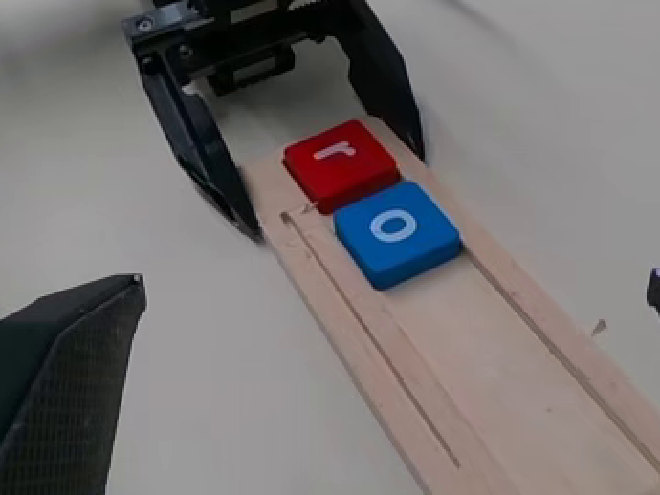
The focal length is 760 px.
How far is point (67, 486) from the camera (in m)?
0.074
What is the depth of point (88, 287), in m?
0.095
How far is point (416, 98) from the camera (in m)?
0.294
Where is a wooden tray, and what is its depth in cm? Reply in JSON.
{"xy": [534, 448], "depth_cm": 19.1}
